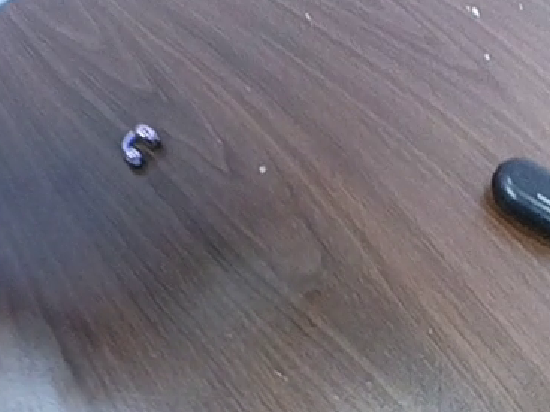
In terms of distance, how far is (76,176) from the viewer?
33.3cm

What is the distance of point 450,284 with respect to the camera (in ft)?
0.91

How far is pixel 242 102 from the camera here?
35.2 centimetres

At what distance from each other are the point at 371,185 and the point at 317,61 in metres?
0.11

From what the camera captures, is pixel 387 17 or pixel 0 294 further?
pixel 387 17

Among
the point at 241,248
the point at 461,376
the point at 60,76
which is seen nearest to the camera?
the point at 461,376

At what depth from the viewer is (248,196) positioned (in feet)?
1.03

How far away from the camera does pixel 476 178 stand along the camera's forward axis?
309mm

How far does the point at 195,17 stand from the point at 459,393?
0.34m

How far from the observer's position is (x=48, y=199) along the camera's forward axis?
0.33 metres

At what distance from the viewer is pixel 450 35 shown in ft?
1.23

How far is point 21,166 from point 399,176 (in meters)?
0.27

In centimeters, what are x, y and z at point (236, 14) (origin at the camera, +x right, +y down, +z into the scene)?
(-2.8, -16.0, 40.3)

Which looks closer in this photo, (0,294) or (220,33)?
(0,294)

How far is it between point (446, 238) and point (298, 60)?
0.17m

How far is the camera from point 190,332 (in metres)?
0.27

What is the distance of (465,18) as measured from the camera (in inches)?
15.17

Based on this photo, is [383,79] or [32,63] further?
[32,63]

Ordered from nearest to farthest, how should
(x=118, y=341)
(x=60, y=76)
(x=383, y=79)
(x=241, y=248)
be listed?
(x=118, y=341) → (x=241, y=248) → (x=383, y=79) → (x=60, y=76)

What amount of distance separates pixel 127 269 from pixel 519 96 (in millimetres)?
299

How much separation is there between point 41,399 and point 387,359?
19.9 centimetres

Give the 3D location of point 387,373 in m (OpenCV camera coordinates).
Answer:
(0.061, 0.087, 0.254)

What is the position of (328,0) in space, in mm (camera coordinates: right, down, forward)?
(48, -173, 404)
